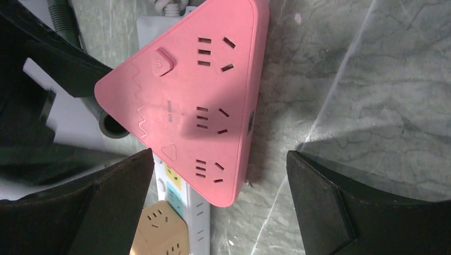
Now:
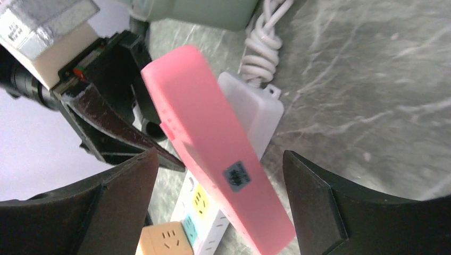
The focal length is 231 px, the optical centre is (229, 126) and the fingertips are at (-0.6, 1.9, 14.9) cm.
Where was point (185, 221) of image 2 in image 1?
[168, 196]
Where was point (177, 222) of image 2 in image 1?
[162, 201]
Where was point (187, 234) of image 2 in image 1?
[174, 208]
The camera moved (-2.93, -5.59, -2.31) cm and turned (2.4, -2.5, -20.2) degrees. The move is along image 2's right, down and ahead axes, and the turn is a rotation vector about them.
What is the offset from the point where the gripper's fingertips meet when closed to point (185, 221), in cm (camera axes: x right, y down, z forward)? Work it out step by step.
Match in image 1: (168, 196)
Lens distortion: small
Without the rotation = (168, 196) rotated by (-2.4, 2.5, 20.2) degrees = (156, 182)
Shift in y = 182 − 221 = -39 px
Pixels from centre = 182 − 126 = 56 px
Depth = (focal length × move down − pixels from centre × move ahead) / shift = (231 × (-5.59) − 56 × (-2.31)) / (-39) = (-1291.29 − (-129.36)) / (-39) = -1161.93 / (-39) = 29.8 cm
Right of the camera = (x − centre x) × depth / focal length = (185 − 229) × 29.8 / 231 = -5.7 cm
Down from the camera = (y − centre y) × depth / focal length = (221 − 126) × 29.8 / 231 = 12.3 cm
From the fingertips = (right, down, depth) − fingertips = (-5.7, 12.3, 29.8) − (-0.6, 1.9, 14.9) = (-5.1, 10.4, 14.9) cm
Between the fingers? no
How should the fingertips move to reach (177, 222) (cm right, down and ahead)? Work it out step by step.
Match in image 1: (162, 201)
Lens distortion: small
Without the rotation = (162, 201) rotated by (-2.4, 2.5, 20.2) degrees = (149, 184)
Shift in y = 184 − 222 = -38 px
Pixels from centre = 184 − 126 = 58 px
Depth = (focal length × move down − pixels from centre × move ahead) / shift = (231 × (-5.59) − 58 × (-2.31)) / (-38) = (-1291.29 − (-133.98)) / (-38) = -1157.31 / (-38) = 30.5 cm
Right of the camera = (x − centre x) × depth / focal length = (177 − 229) × 30.5 / 231 = -6.9 cm
Down from the camera = (y − centre y) × depth / focal length = (222 − 126) × 30.5 / 231 = 12.7 cm
From the fingertips = (right, down, depth) − fingertips = (-6.9, 12.7, 30.5) − (-0.6, 1.9, 14.9) = (-6.3, 10.8, 15.6) cm
Between the fingers? no
